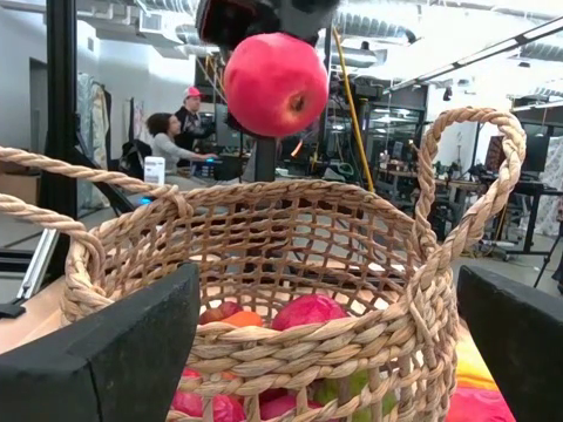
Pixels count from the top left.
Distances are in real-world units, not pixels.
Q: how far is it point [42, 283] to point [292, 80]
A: 65 centimeters
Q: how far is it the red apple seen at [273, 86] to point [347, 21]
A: 516 centimeters
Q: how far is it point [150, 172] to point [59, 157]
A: 287 centimeters
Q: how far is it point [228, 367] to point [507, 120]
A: 20 centimeters
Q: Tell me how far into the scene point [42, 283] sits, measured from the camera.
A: 69 centimeters
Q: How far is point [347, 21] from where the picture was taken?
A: 478 centimeters
